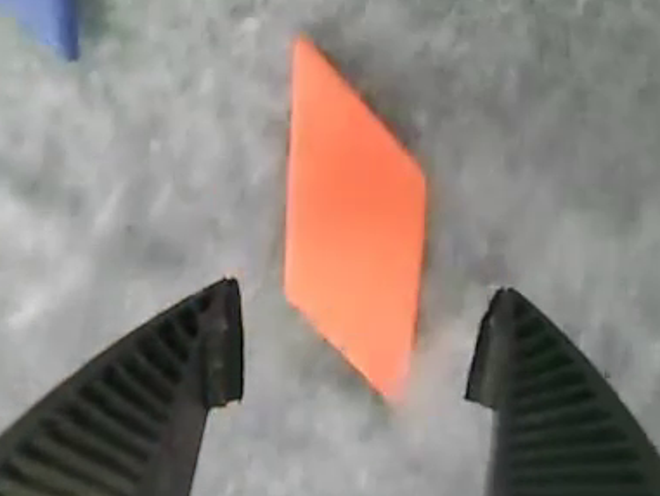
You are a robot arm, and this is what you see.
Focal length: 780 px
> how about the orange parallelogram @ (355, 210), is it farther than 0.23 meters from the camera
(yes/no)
no
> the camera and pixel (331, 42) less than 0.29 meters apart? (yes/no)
yes
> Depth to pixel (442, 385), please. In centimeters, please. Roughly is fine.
about 17 centimeters
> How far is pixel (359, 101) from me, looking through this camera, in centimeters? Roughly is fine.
about 14 centimeters
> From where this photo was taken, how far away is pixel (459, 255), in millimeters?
about 158 millimeters
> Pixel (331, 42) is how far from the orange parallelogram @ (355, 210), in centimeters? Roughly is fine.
about 3 centimeters
